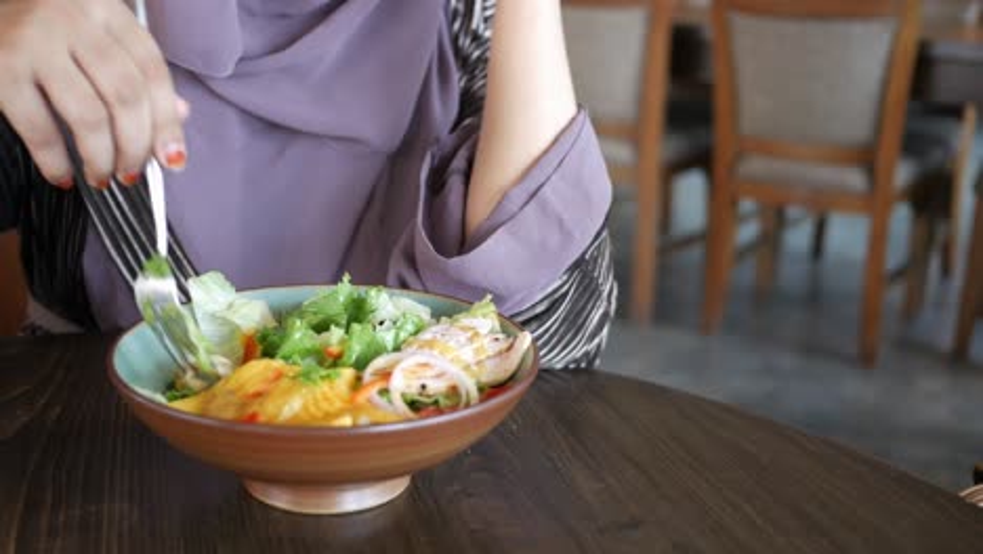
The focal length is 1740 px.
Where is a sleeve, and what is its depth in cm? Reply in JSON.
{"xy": [511, 227], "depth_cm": 104.5}
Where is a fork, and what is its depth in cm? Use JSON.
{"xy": [166, 296], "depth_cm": 90.0}
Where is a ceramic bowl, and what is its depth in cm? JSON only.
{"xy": [311, 452], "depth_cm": 79.0}
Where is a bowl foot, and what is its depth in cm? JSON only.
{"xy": [326, 496], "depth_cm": 84.4}
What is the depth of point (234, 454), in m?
0.799
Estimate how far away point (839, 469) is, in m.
0.922
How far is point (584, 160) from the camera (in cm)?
106.6
